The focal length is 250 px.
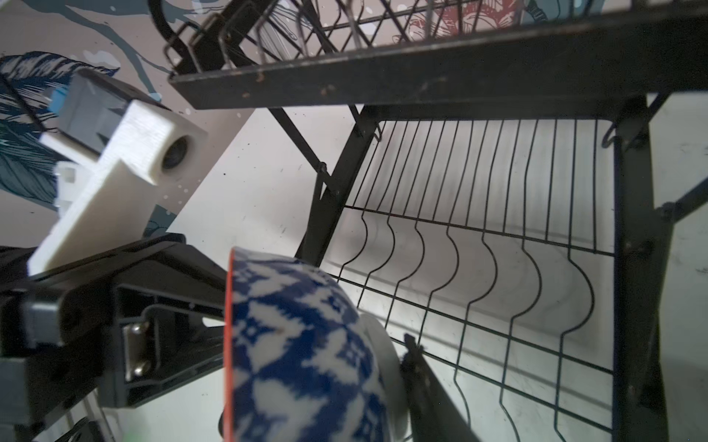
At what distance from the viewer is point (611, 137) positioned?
0.25m

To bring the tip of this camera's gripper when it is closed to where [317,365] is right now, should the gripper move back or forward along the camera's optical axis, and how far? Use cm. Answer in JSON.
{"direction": "back", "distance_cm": 3.4}

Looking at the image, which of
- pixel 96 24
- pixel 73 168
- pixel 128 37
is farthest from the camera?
pixel 128 37

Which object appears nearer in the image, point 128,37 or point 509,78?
point 509,78

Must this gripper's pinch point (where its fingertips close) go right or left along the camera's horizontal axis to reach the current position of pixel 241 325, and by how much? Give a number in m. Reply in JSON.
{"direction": "left", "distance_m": 0.025}

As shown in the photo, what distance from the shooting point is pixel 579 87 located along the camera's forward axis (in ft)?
0.20

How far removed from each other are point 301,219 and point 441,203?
21.2 cm

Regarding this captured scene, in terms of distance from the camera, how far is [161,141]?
0.371 ft

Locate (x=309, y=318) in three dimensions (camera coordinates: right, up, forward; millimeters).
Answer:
(-12, -26, 69)

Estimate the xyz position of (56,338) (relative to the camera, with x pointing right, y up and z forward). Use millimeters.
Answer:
(-111, -43, 94)

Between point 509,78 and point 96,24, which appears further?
point 96,24

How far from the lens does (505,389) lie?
208 millimetres

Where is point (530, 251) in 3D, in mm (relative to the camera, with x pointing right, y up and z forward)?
(169, -30, 237)

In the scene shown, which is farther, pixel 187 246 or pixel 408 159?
pixel 408 159

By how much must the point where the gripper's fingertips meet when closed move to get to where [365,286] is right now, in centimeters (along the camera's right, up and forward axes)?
(1.6, -2.3, 18.7)

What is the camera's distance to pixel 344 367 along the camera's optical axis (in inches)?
2.53

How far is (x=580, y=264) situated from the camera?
0.726 feet

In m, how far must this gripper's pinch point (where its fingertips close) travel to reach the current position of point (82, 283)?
0.11

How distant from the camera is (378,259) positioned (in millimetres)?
290

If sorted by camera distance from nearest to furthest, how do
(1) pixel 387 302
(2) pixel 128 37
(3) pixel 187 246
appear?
(3) pixel 187 246, (1) pixel 387 302, (2) pixel 128 37

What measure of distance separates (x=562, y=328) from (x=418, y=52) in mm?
248

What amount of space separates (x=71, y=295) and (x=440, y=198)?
0.954ft

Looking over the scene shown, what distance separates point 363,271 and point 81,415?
48.1 centimetres

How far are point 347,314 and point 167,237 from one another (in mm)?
151

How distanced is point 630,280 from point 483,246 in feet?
0.34

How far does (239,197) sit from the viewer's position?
476 mm

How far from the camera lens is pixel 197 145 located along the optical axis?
13.8cm
